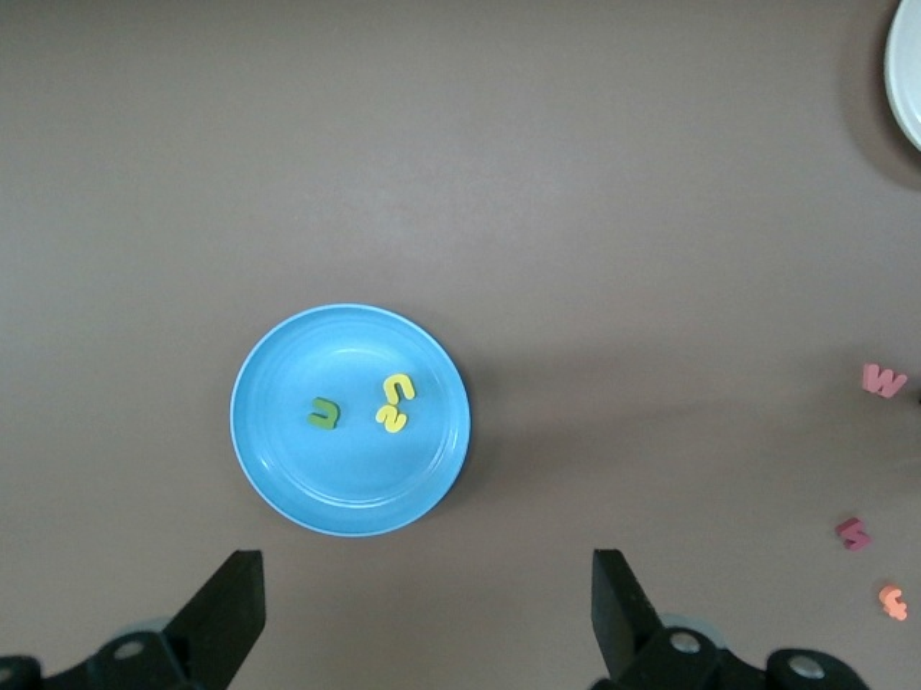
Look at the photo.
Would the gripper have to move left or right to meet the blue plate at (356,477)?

Left.

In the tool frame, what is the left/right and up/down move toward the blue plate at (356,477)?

Left by 8.4 cm, down by 7.5 cm.

